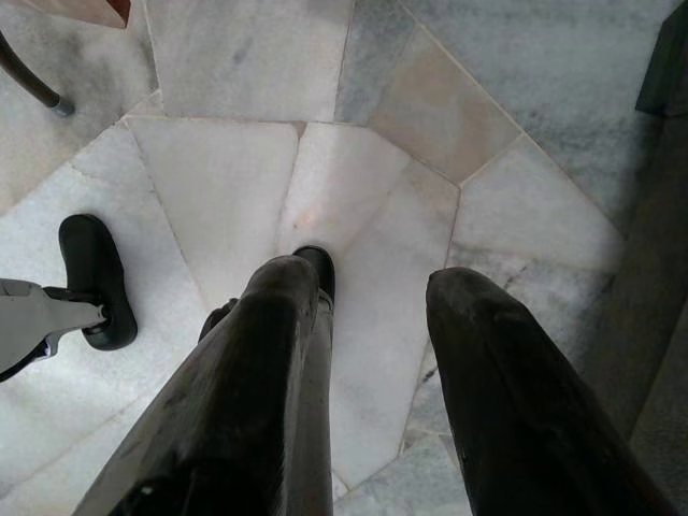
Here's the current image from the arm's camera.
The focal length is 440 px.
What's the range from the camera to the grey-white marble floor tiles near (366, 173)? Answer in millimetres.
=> I'd estimate 621 millimetres.
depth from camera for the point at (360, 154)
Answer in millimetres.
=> The camera is 617 millimetres from the point at (360, 154).
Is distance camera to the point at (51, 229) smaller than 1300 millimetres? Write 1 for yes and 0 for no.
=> 1
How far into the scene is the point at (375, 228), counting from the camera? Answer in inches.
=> Maybe 25 inches.
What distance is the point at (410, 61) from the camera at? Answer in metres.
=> 0.60 metres or so.
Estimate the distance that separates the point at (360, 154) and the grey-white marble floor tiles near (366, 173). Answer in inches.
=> Looks like 1 inch.
